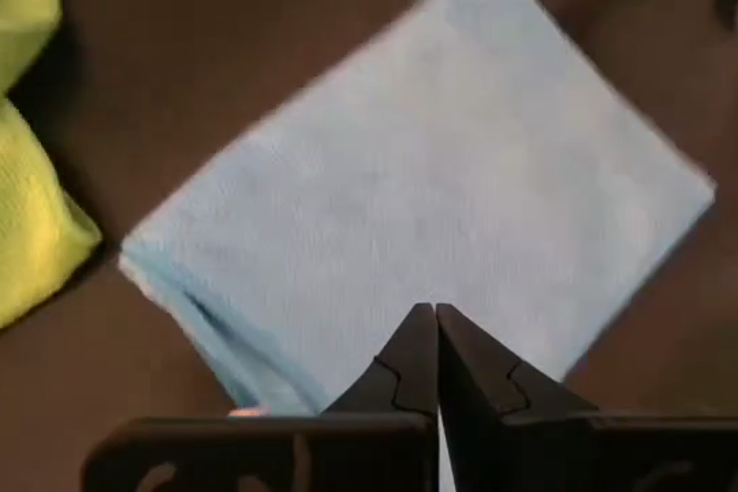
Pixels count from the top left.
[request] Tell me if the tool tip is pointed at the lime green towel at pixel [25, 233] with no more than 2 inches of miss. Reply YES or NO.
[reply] NO
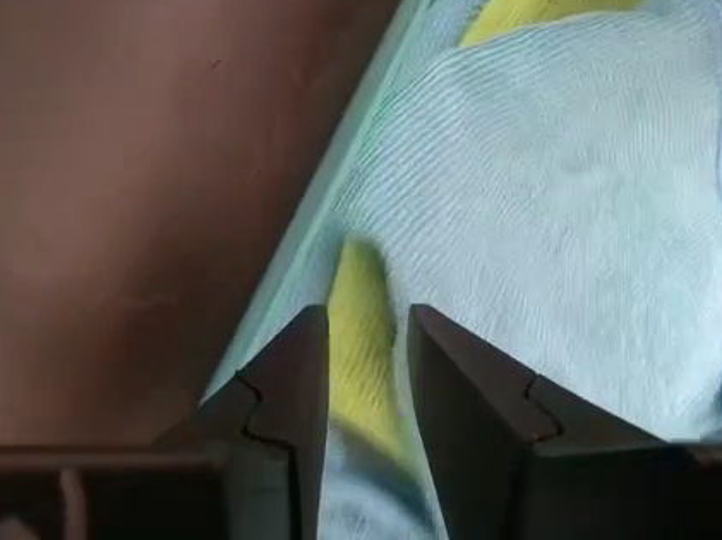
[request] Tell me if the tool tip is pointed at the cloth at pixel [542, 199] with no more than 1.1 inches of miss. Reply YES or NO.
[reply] NO
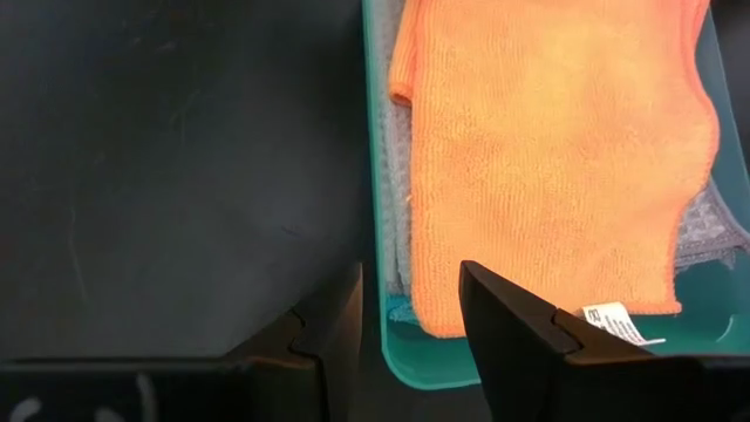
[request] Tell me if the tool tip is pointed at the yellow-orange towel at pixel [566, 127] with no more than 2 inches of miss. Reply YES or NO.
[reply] NO
